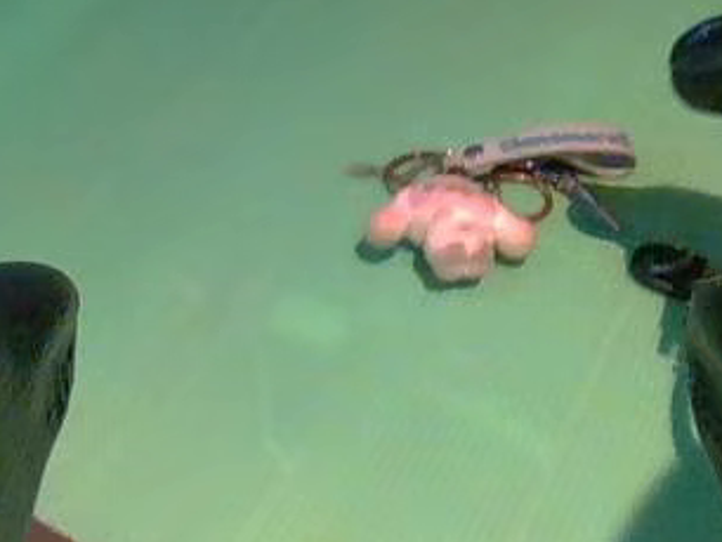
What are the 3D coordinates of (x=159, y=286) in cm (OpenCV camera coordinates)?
(-6.5, 0.6, 31.1)

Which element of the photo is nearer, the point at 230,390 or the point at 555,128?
the point at 230,390

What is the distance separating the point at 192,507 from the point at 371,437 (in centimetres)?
5.4

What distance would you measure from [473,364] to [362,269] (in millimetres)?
49

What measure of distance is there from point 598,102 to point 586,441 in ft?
0.488

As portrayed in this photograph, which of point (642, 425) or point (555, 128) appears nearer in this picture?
point (642, 425)

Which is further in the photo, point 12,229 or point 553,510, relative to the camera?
point 12,229

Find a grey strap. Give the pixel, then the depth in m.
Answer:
(560, 147), 0.340 m

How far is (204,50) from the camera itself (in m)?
0.392

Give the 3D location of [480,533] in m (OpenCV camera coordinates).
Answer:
(0.032, 0.070, 0.259)

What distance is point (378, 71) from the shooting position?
1.255ft

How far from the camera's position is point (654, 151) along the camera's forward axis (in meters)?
0.353

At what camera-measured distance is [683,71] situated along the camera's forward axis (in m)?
0.254

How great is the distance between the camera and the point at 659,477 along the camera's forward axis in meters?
0.270

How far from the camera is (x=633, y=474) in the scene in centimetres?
27.0

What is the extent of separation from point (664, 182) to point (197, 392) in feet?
0.585

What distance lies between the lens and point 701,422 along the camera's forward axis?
103mm

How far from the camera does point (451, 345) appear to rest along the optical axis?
0.297 meters
